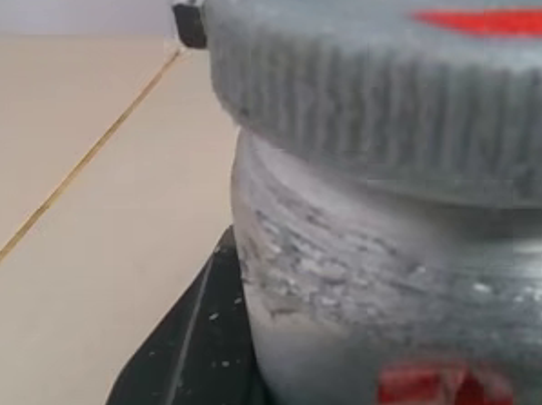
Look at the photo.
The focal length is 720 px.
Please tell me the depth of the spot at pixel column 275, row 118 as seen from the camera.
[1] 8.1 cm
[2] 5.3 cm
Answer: 2
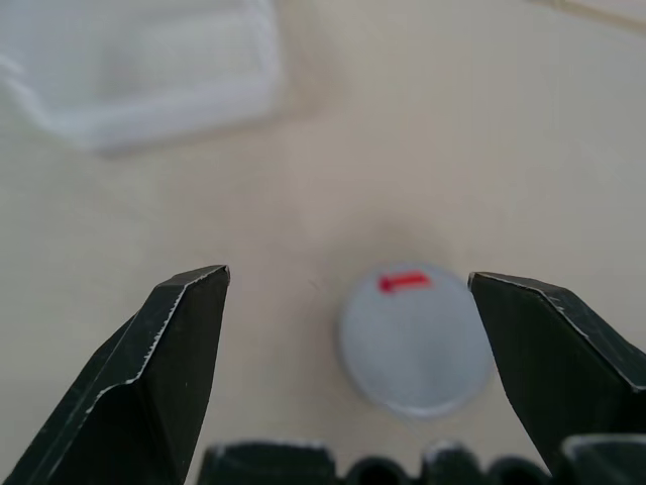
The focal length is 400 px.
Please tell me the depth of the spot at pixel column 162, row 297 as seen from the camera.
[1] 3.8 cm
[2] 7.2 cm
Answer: 2
